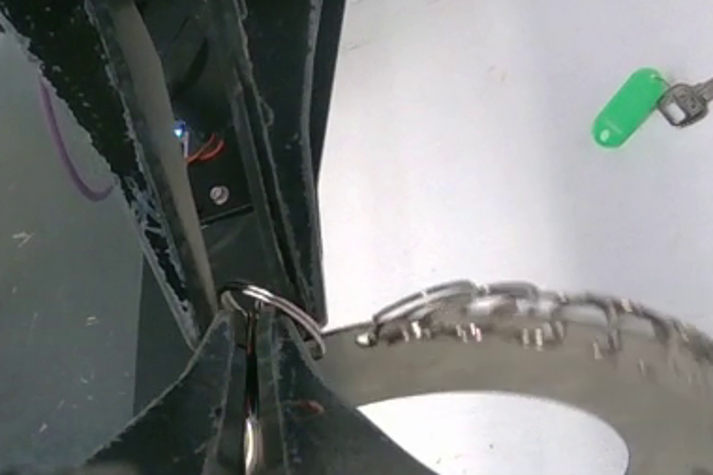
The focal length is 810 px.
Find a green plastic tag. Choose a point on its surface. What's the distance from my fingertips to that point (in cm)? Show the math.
Where the fingertips would meet: pixel (255, 327), depth ≈ 14.9 cm
Green plastic tag: pixel (633, 102), depth ≈ 43.9 cm
Ahead = object depth − fingertip depth = 43.9 − 14.9 = 29.0 cm
Right of the fingertips ≈ 20.3 cm
Down from the fingertips ≈ -8.8 cm
Total distance = √(ahead² + right² + down²) = √(29.0² + 20.3² + (-8.8)²) = 36.5 cm
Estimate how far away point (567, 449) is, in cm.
40.5
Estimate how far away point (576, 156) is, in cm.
46.3
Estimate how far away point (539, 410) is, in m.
0.42
